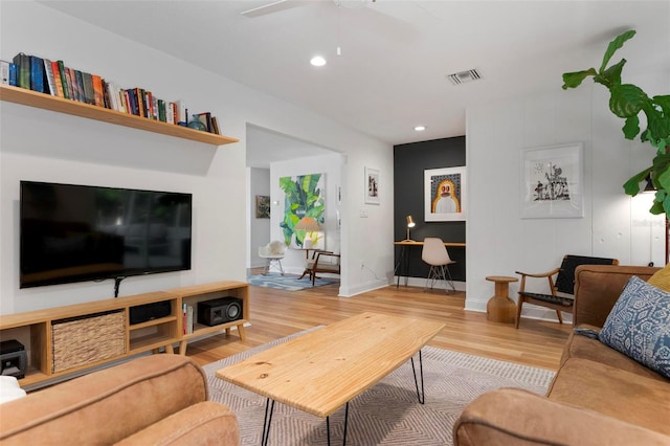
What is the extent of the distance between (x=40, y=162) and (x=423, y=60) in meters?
3.07

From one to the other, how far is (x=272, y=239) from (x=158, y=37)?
19.5 feet

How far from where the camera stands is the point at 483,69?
3418 millimetres

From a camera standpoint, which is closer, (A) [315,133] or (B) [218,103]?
(B) [218,103]

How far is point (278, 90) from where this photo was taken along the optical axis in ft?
13.0

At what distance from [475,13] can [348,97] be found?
1.89 meters

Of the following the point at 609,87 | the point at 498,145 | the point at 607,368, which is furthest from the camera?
the point at 498,145

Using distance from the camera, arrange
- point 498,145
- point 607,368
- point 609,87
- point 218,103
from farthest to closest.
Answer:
point 498,145 > point 218,103 > point 609,87 > point 607,368

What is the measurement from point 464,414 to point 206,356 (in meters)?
2.79

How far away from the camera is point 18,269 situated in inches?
90.5

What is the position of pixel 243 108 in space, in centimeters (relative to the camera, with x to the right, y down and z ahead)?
(-97, -121, 379)

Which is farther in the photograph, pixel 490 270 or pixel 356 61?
pixel 490 270

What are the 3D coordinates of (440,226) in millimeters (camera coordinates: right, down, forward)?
(1806, 63, 6164)

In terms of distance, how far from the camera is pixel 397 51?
305 centimetres

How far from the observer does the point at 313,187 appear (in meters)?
7.71

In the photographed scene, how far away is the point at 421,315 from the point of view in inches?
167

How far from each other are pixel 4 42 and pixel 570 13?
374cm

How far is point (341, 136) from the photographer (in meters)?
5.34

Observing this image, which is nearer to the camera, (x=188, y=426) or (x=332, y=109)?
(x=188, y=426)

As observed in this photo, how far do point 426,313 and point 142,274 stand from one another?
311 cm

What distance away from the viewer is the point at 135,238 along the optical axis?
2809mm

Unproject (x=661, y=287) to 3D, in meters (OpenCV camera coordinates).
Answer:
(1.60, 0.32, 1.77)

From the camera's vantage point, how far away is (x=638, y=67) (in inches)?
134
